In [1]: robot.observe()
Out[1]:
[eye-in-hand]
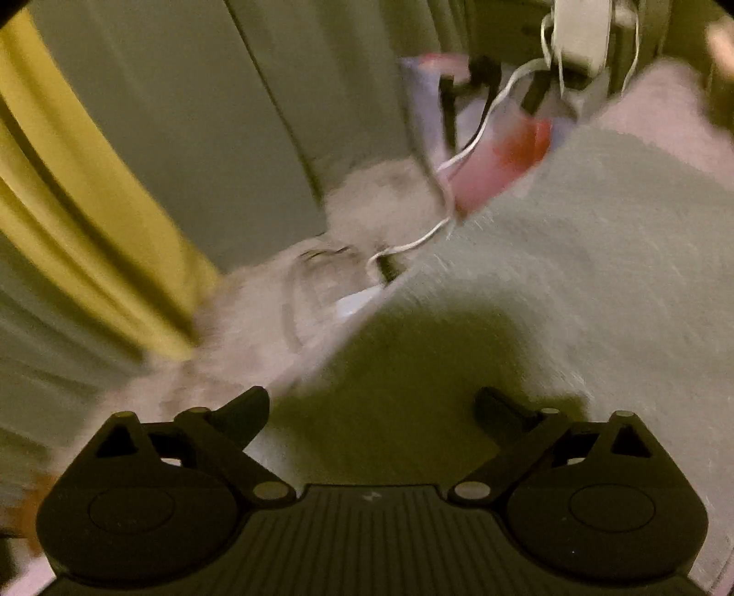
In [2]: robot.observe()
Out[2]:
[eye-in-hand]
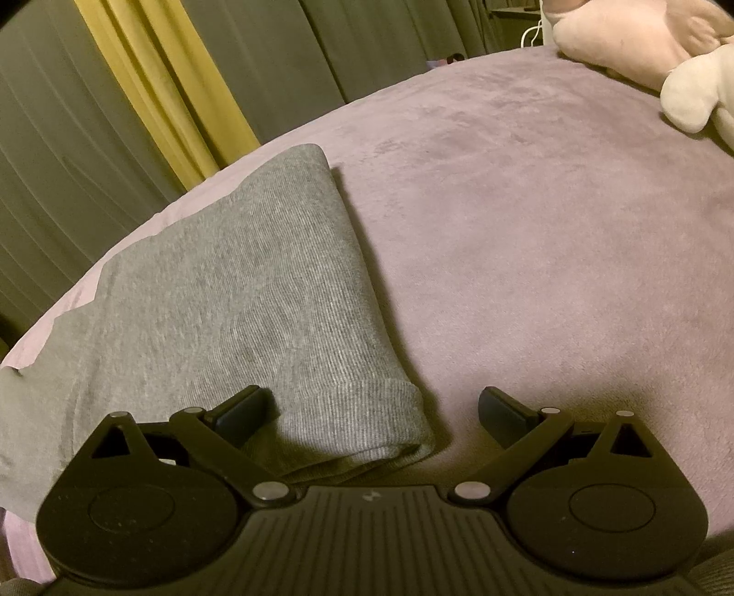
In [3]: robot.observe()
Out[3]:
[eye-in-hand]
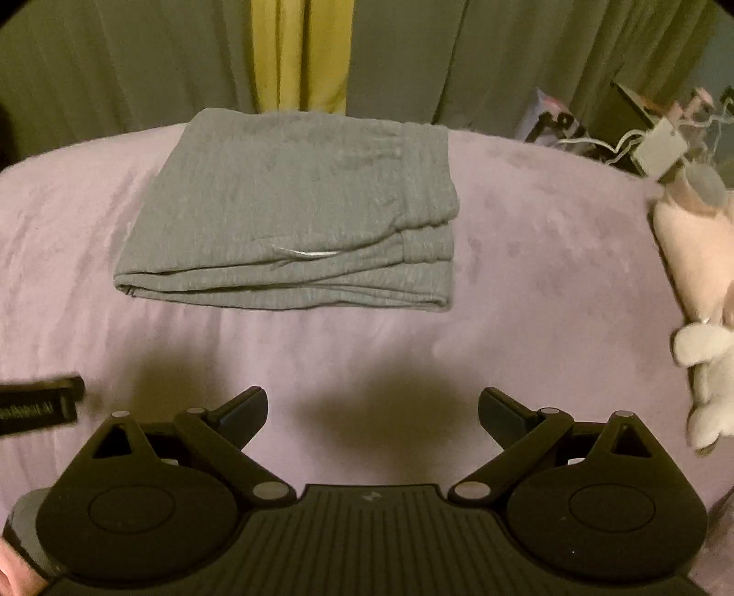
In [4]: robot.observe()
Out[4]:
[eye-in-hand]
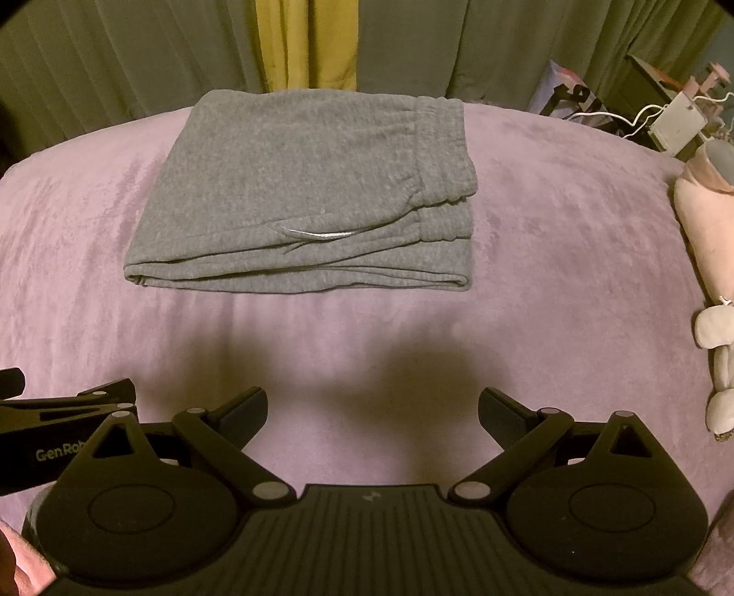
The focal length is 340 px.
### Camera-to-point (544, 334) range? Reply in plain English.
In camera coordinates, point (544, 334) has a depth of 32.3 centimeters.

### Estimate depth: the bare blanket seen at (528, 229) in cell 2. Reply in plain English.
The distance between the lens and the bare blanket seen at (528, 229) in cell 2 is 18.7 centimeters.

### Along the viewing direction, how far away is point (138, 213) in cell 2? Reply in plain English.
The distance between the lens and point (138, 213) in cell 2 is 96.4 centimeters.

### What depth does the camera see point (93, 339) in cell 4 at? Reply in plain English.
The depth of point (93, 339) in cell 4 is 28.7 centimeters.

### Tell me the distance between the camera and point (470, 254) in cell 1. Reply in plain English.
The camera is separated from point (470, 254) in cell 1 by 19.4 centimeters.

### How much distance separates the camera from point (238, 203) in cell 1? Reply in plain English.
The depth at point (238, 203) in cell 1 is 65.0 centimeters.

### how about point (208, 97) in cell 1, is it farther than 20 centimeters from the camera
yes

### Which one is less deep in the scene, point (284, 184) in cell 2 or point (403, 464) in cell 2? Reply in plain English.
Comparing how far point (284, 184) in cell 2 and point (403, 464) in cell 2 are from the camera, the nearer is point (403, 464) in cell 2.

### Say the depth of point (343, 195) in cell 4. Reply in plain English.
The distance from the camera to point (343, 195) in cell 4 is 29.5 centimeters.

